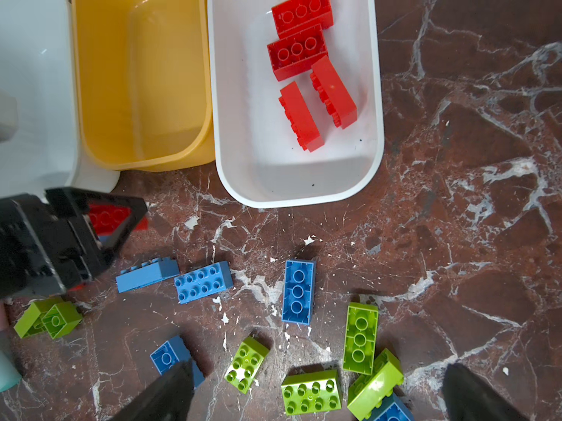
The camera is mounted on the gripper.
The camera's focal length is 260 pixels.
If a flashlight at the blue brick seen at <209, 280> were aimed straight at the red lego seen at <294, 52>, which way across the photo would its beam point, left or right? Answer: right
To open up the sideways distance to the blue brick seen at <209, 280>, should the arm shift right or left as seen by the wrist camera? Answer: right
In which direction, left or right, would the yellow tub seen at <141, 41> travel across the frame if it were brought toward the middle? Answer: right
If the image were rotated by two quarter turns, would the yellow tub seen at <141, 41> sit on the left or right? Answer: right
